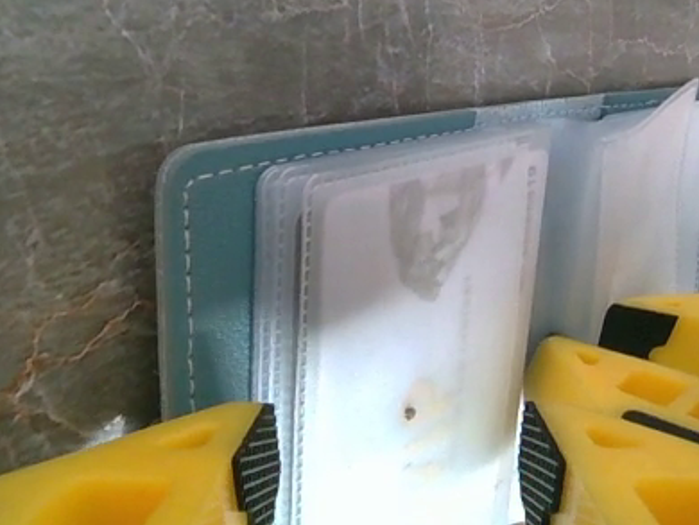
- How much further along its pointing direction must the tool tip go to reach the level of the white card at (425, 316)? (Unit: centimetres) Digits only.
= 2.4
